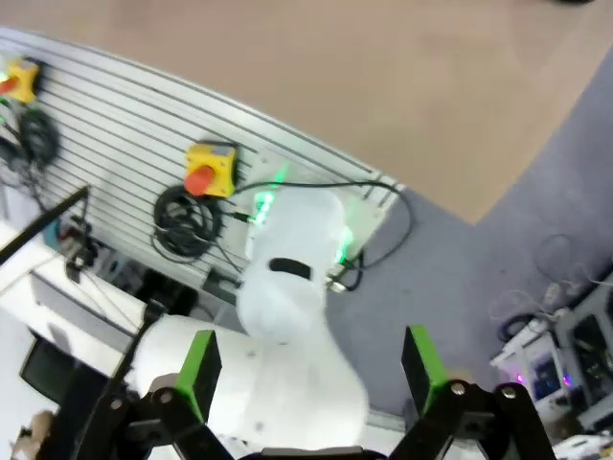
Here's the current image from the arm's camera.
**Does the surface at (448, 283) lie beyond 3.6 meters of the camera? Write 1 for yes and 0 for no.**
0

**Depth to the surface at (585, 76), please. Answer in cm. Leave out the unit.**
27.6

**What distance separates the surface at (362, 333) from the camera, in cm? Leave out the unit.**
197.8

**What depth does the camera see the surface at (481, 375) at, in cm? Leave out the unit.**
211.3

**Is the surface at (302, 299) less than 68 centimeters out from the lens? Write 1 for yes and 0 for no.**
1

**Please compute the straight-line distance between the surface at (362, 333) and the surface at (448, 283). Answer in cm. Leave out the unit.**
61.0

